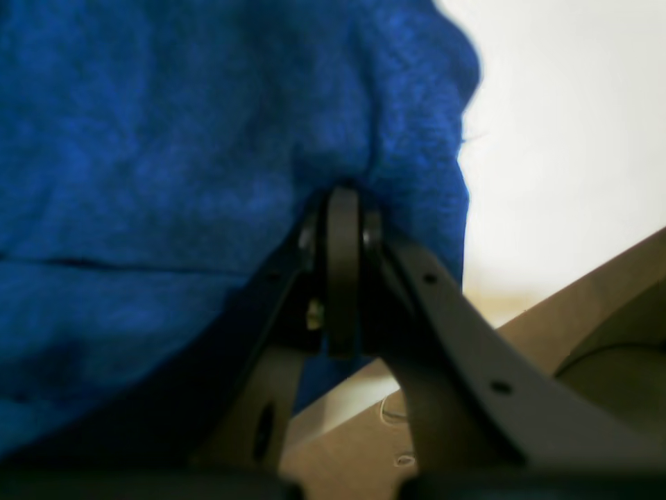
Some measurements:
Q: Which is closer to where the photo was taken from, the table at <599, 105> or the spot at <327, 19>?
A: The spot at <327, 19>.
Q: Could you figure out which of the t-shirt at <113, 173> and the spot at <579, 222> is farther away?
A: The spot at <579, 222>.
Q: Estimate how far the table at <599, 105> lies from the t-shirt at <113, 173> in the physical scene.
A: 0.144 meters.
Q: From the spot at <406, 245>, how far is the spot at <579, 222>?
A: 0.079 meters.
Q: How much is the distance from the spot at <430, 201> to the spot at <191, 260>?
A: 0.069 meters.
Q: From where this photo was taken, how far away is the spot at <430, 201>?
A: 0.103 meters.
